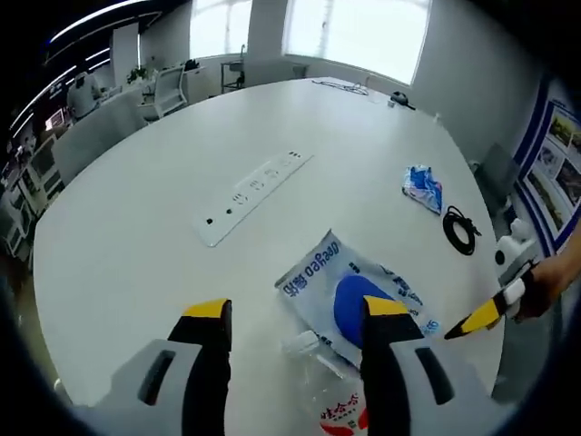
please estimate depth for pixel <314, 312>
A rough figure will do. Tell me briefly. Close to 183mm.
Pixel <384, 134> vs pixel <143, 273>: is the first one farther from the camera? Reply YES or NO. YES
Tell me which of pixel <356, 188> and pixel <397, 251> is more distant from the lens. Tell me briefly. Pixel <356, 188> is the more distant one.
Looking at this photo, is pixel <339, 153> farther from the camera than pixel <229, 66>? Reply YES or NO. NO
